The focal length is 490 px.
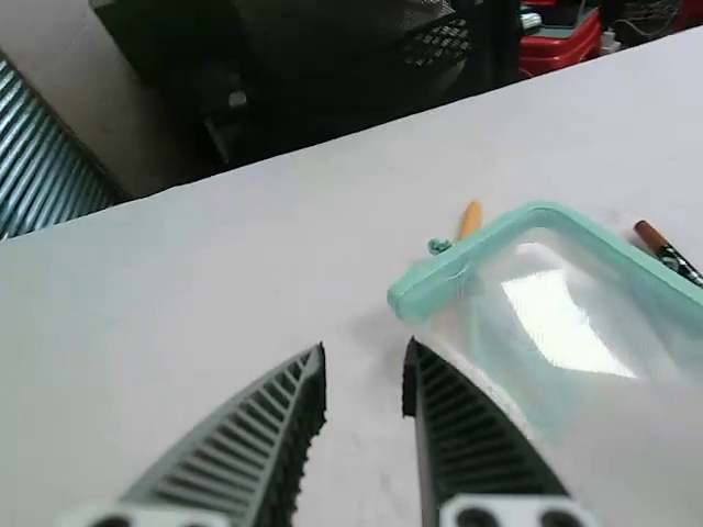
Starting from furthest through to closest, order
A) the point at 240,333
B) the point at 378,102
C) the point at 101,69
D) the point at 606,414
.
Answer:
the point at 101,69 → the point at 378,102 → the point at 240,333 → the point at 606,414

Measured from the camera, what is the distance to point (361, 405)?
0.28 m

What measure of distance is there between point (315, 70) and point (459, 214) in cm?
36.7

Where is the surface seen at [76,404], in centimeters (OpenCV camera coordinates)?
(-18.5, 9.3, 33.5)

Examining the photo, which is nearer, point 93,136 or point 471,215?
point 471,215

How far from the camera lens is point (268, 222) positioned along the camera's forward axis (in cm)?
41.7

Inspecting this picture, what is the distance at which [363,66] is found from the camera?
0.63 metres

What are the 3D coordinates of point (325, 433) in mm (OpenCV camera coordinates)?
(-14, 92, 273)

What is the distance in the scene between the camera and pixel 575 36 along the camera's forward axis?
3.787 feet

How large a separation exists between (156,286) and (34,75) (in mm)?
792

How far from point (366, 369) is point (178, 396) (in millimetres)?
123

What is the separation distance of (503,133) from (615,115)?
0.280 feet

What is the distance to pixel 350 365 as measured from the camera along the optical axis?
299mm

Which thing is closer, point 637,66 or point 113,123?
point 637,66

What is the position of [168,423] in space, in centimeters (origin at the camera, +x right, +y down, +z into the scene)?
(-11.2, 9.6, 30.5)

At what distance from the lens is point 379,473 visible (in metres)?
0.25

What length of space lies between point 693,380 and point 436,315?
134mm

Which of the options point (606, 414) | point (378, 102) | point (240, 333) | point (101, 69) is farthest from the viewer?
point (101, 69)

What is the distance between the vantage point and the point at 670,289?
0.27m

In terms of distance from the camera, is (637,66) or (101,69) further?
(101,69)

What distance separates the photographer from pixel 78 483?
0.957 feet

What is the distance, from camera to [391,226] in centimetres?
37.4

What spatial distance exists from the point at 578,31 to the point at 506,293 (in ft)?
3.65
